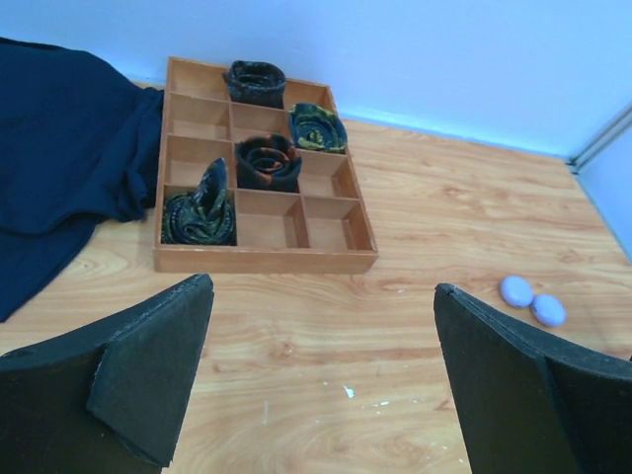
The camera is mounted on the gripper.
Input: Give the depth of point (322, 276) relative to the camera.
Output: 496 millimeters
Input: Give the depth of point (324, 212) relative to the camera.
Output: 535 millimeters
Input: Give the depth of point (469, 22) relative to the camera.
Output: 617 millimeters
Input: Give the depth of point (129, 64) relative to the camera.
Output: 600 millimeters
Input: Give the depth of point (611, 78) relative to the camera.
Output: 754 millimeters
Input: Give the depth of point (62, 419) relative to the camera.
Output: 67 millimeters
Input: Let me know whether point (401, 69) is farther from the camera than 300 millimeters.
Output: yes
